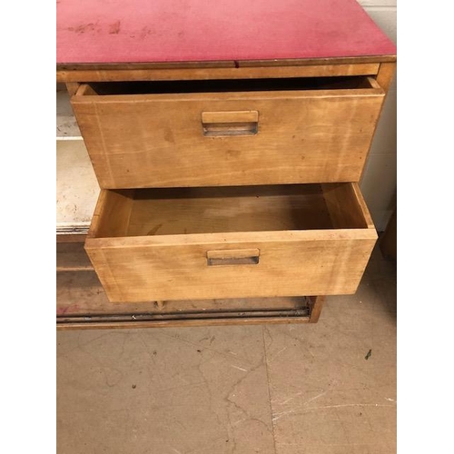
(1) What is the longest measurement of the drawer handle at 230,123?
Solution: 8.8 cm
(2) Give the true size of the lower drawer at 230,242 along its longest axis.
Solution: 50.0 cm
(3) What's the as-the-crow-flies distance from the upper drawer at 227,131 to the lower drawer at 230,242?
Solution: 17.8 cm
(4) Next: overall length of the upper drawer at 227,131.
Solution: 46.1 cm
